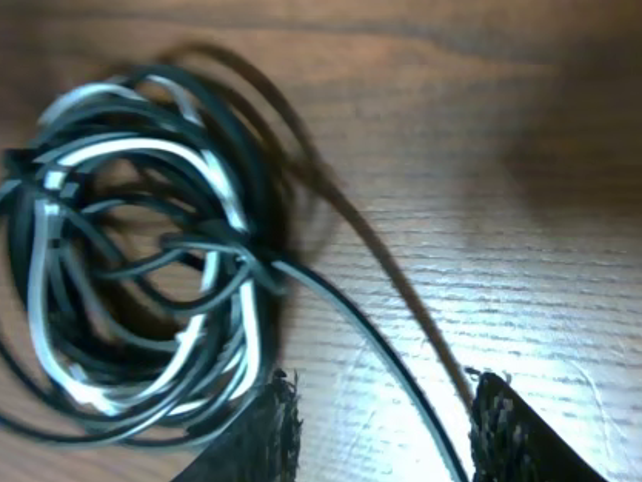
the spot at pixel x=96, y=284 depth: 20.6 cm
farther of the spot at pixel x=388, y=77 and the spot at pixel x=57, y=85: the spot at pixel x=57, y=85
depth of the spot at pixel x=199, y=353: 17.5 cm
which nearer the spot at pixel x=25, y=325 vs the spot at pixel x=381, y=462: the spot at pixel x=381, y=462
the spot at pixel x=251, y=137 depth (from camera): 16.6 cm
